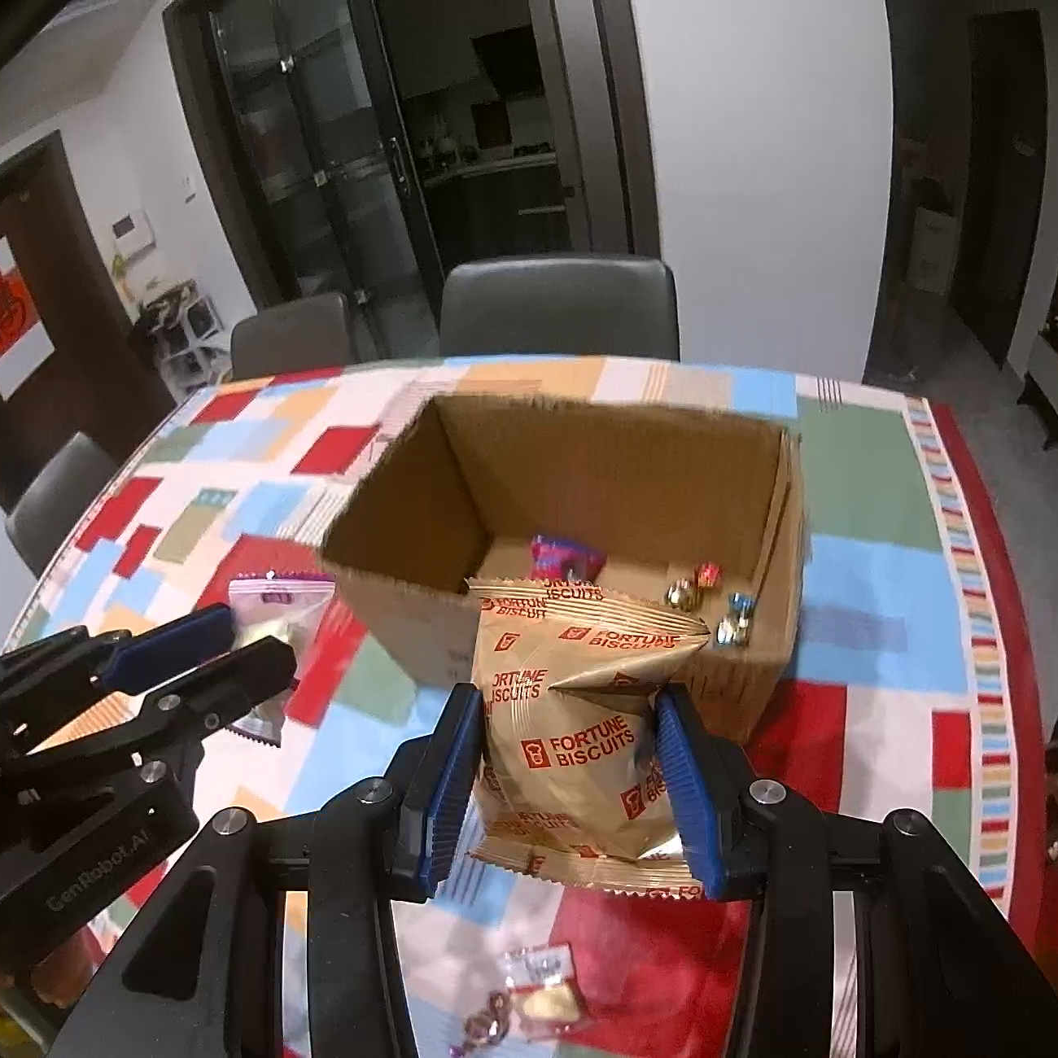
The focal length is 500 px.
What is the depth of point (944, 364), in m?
1.773
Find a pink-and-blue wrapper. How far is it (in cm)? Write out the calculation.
Pixel: (561, 558)
Edge pixels: (531, 557), (604, 563)
Size in pixels = √((604 - 531)² + (563 - 557)²) = 73 px
True size ≈ 5.6 cm
Depth = focal length × true size / size in pixels = 500 × 5.6 / 73 = 38.4 cm
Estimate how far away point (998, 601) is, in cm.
31.1
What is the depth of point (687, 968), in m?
0.211
